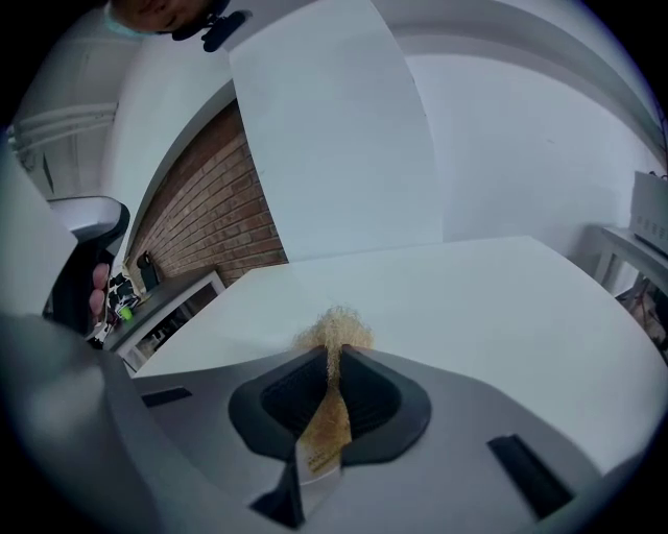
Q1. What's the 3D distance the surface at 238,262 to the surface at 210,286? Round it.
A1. 0.34 m

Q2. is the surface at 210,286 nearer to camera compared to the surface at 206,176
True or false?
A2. false

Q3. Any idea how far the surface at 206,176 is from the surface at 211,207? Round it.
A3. 0.16 m

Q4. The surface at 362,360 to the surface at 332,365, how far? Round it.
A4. 0.03 m

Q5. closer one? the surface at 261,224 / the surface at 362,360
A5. the surface at 362,360

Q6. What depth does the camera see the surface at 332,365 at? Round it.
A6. 0.10 m

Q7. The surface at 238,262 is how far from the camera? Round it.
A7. 0.80 m

